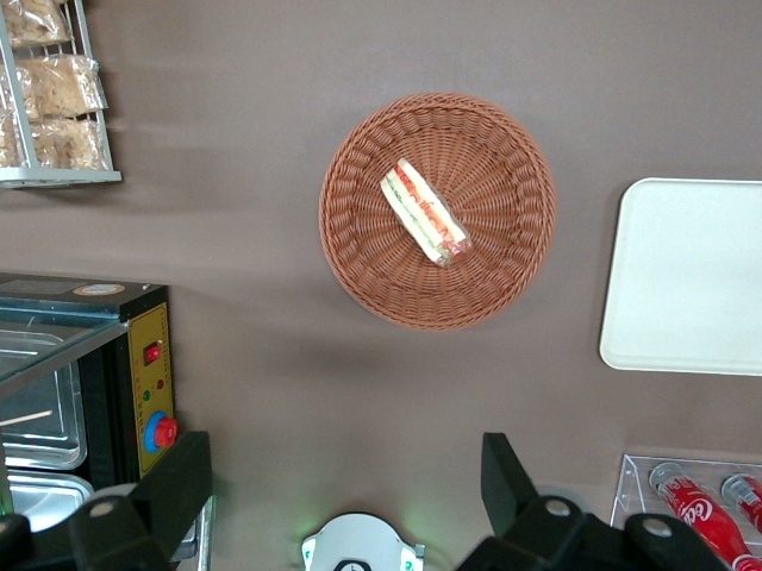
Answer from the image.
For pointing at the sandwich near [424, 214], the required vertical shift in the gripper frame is up.
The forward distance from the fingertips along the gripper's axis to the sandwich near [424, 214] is 385 mm.
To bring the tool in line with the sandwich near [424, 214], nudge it right.
